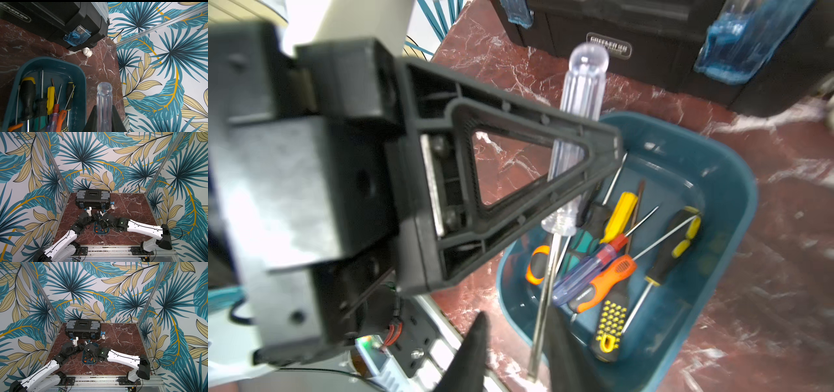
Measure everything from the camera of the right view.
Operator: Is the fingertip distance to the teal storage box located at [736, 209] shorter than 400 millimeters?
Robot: yep
